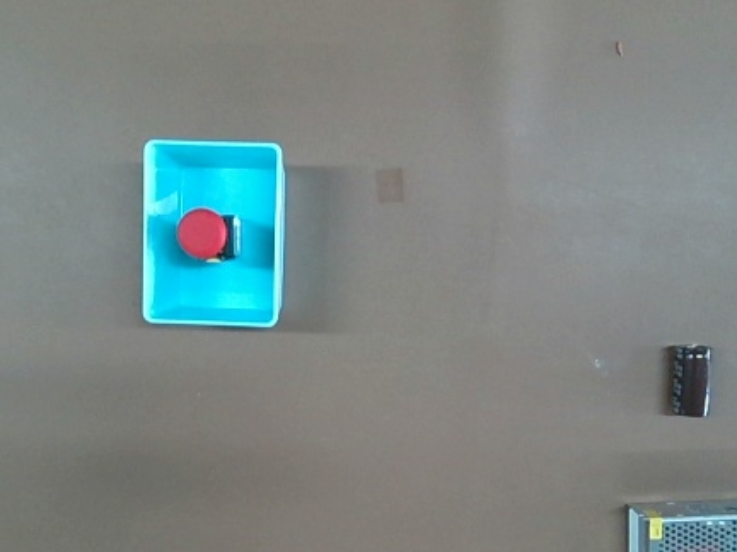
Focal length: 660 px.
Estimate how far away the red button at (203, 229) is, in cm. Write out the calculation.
Actual span ~ 4.0 cm
Edge pixels: (203, 208), (203, 259)
Span in the image = 259 - 208 = 51 px
Distance from the camera = focal length * actual span / span in the image = 660 * 4.0 / 51 = 51.8 cm
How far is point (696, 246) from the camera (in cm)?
58.4
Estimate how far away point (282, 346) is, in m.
0.60
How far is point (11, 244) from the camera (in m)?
0.60
